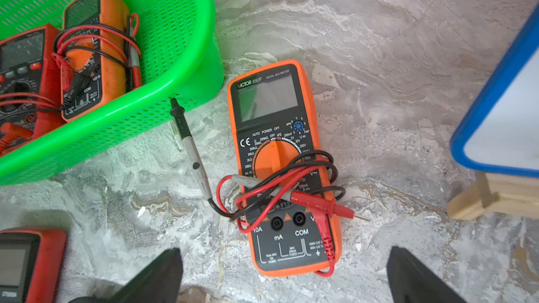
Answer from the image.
Prompt: If the image were wrongly displayed as its mirror image, which way would one look from the Victor multimeter seen at (271,106) to find the orange multimeter seen at (100,6), right or left?
Response: right

Prompt: I want to add a text label beside the orange multimeter seen at (100,6) on its side away from the gripper. Should it go to the left or right of the orange multimeter seen at (100,6)?
Response: left

